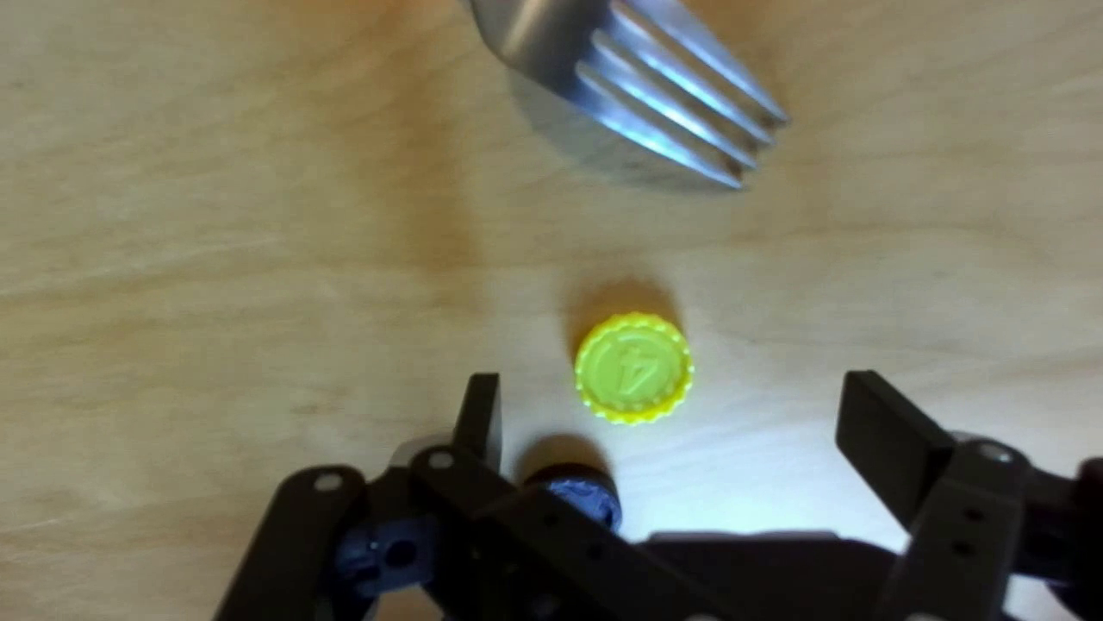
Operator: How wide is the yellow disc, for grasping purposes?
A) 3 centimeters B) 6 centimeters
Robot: A
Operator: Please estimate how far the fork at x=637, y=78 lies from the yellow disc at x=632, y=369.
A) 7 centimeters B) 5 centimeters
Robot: A
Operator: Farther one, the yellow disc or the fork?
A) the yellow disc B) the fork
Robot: A
